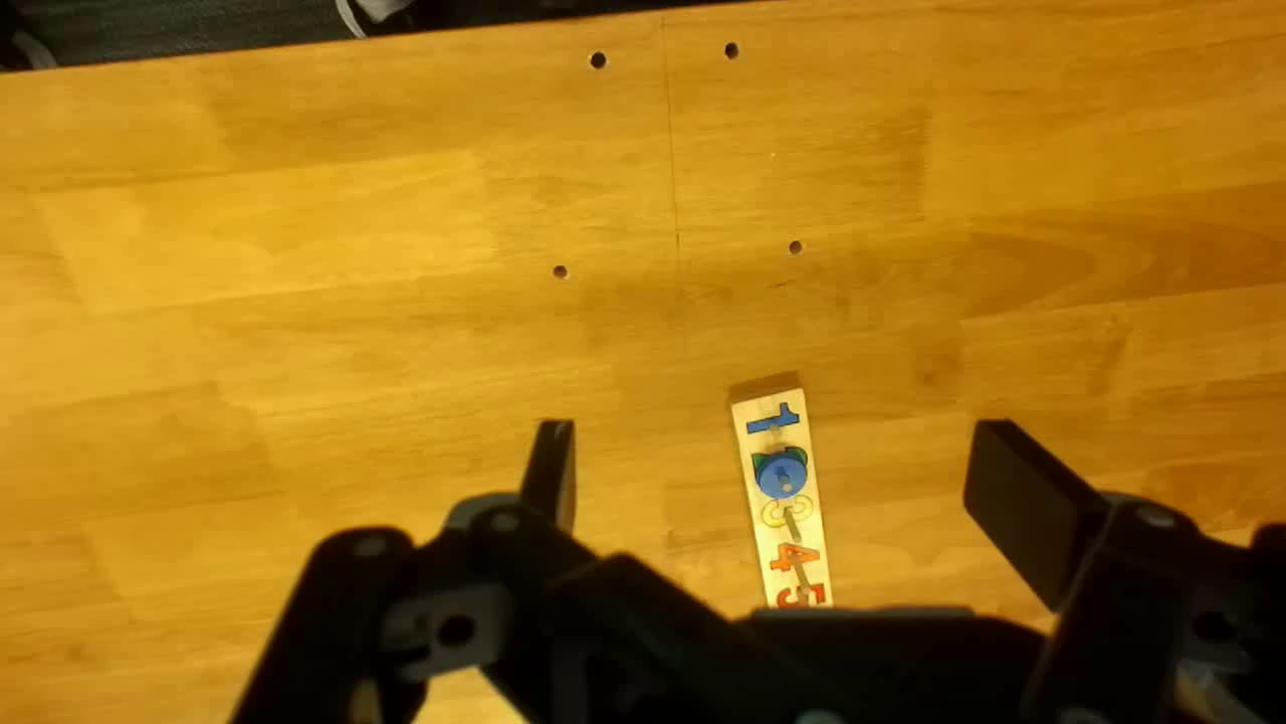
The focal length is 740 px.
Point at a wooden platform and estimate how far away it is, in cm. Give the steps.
Position in the image: (774, 535)
Opposite edges: (749, 503), (818, 491)
Size in the image = √((818 − 749)² + (503 − 491)²) = 70 px
Physical size ≈ 5.5 cm
Distance from the camera = focal length × physical size ÷ size in the image = 740 × 5.5 ÷ 70 = 58.1 cm
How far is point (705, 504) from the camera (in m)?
0.577
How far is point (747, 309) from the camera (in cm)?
51.3
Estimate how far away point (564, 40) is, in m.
0.439
